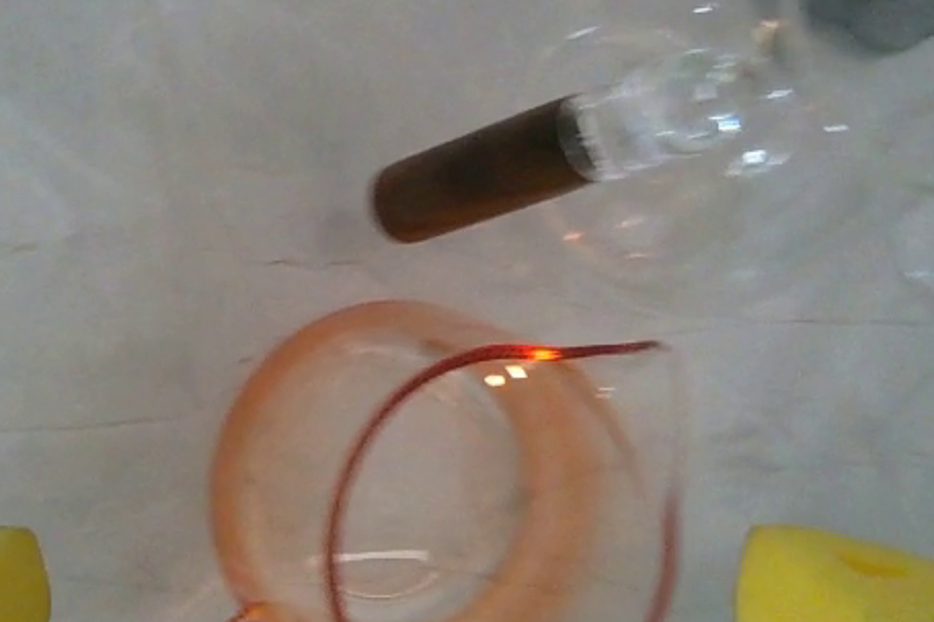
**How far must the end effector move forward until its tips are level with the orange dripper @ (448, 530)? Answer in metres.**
0.113 m.

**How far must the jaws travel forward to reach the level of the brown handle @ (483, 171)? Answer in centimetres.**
Approx. 10.7 cm.

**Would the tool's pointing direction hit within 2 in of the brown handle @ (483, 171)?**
yes

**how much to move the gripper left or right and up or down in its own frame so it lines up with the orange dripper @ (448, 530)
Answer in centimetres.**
It's 1.9 cm to the right and 10.4 cm down.

